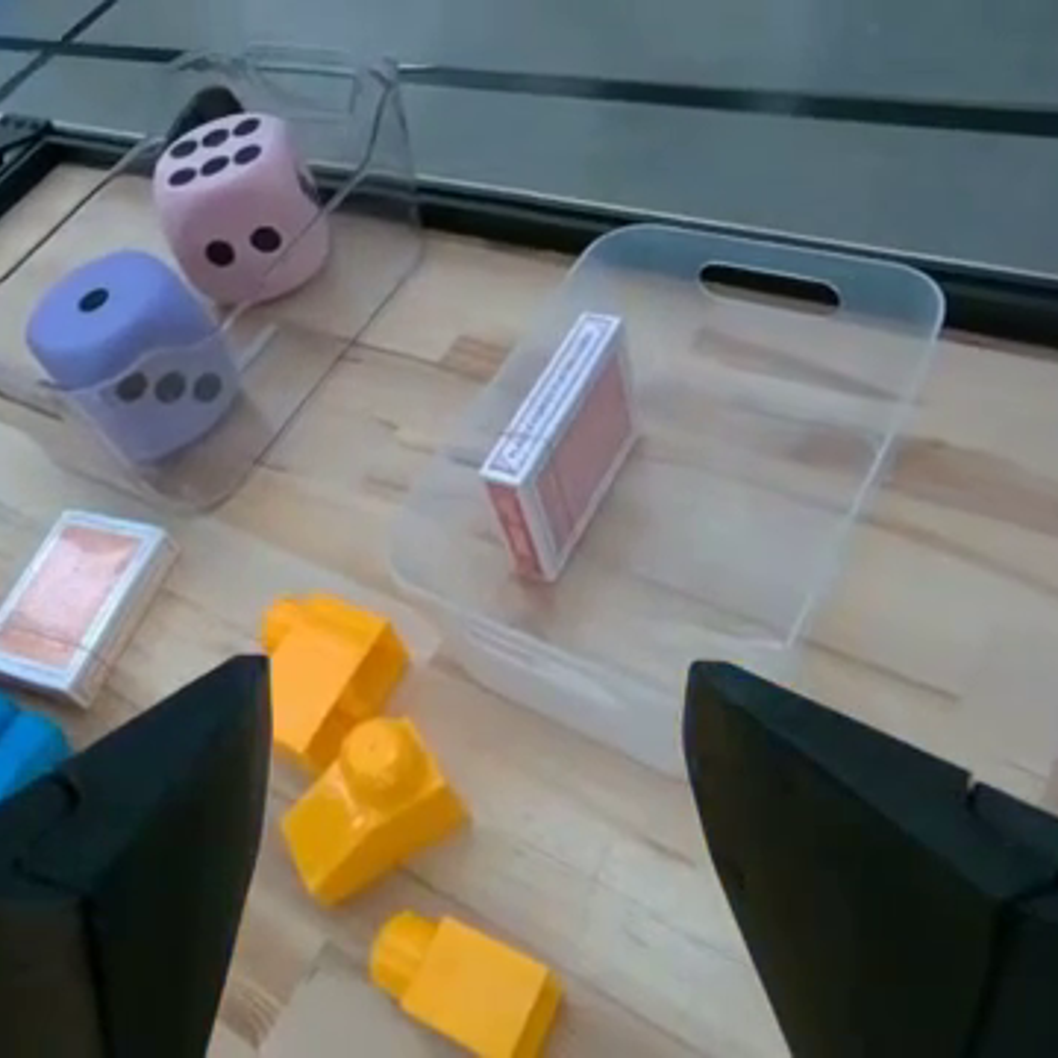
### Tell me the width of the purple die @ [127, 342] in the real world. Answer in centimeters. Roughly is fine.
11

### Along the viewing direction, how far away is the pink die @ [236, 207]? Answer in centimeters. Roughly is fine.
52

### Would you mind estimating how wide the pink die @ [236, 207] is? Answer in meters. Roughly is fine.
0.08

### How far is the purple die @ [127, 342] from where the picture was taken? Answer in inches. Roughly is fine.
18

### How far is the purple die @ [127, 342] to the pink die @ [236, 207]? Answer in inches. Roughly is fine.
5

